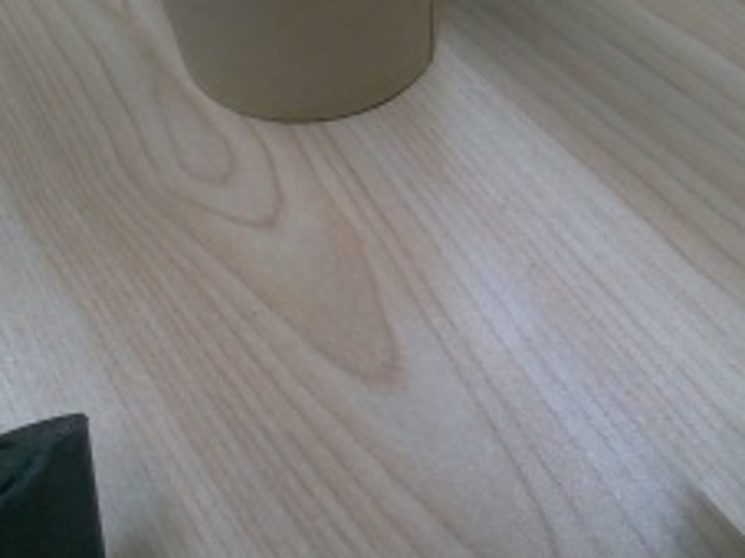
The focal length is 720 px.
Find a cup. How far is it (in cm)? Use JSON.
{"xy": [300, 50], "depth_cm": 12.2}
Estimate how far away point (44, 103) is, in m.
0.138
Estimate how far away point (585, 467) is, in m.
0.103
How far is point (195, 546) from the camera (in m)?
0.098
